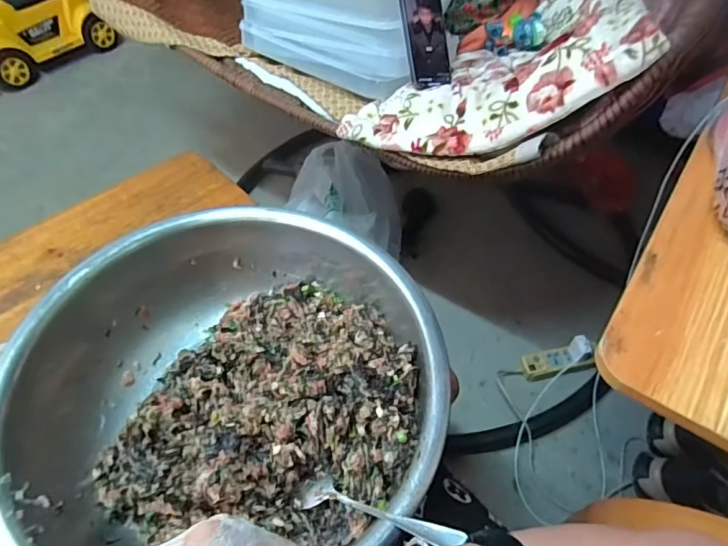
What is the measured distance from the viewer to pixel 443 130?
0.710 m

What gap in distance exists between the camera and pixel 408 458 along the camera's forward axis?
402 mm

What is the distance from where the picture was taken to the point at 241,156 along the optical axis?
1786mm

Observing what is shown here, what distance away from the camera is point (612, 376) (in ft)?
1.272

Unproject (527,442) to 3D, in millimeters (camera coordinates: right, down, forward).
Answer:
(339, 352, 982)

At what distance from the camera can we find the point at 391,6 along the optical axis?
0.767 metres

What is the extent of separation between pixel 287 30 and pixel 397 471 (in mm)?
774

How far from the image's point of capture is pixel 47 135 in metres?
1.699

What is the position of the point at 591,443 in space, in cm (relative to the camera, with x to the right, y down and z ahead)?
(48.2, 36.1, 99.5)

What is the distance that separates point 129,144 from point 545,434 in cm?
161.2

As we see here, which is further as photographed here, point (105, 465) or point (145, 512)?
point (105, 465)

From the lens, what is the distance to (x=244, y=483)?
397mm

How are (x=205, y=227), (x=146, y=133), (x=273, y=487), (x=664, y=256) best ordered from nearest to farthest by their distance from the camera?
(x=273, y=487) → (x=664, y=256) → (x=205, y=227) → (x=146, y=133)

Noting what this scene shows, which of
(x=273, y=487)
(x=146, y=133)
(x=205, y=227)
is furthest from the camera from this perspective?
(x=146, y=133)

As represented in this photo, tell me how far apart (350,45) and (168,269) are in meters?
0.500

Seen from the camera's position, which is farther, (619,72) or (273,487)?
(619,72)

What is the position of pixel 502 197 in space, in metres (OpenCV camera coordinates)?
(0.422, -0.229, 1.445)

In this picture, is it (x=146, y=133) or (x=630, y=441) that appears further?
(x=146, y=133)

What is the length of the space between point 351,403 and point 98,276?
0.941ft

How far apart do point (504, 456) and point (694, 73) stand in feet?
4.172

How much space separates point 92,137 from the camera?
1.728 m

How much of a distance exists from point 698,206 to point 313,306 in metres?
0.433

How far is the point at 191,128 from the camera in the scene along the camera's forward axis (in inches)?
69.85
